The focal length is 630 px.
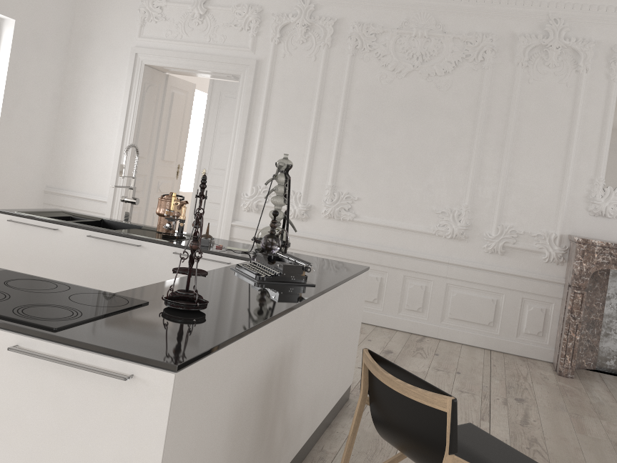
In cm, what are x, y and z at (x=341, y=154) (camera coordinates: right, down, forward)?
(35, -81, 662)

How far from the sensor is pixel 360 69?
21.4 ft

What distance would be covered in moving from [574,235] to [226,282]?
4218 mm

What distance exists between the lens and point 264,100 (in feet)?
22.3

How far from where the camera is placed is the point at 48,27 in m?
7.12

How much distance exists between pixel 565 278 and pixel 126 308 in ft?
16.0

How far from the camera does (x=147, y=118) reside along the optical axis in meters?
7.57

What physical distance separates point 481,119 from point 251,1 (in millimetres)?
2841

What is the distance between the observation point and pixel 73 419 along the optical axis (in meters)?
1.78

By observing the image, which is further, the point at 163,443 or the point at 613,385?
the point at 613,385

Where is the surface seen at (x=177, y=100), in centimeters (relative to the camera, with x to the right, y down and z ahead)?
(-168, -168, 804)

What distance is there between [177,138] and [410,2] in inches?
139

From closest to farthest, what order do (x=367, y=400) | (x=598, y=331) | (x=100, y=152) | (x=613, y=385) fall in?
1. (x=367, y=400)
2. (x=613, y=385)
3. (x=598, y=331)
4. (x=100, y=152)

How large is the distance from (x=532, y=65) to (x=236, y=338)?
5051 mm

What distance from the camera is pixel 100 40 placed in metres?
7.38

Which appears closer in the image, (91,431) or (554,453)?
(91,431)

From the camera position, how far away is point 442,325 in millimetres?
6397

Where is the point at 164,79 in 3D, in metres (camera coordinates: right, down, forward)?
(-1.79, -1.89, 7.78)

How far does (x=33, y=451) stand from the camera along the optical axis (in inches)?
71.7

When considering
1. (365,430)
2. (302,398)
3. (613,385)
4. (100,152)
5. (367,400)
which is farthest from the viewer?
(100,152)

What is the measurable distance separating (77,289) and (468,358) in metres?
4.28

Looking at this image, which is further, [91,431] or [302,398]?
[302,398]

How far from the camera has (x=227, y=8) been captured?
688 centimetres
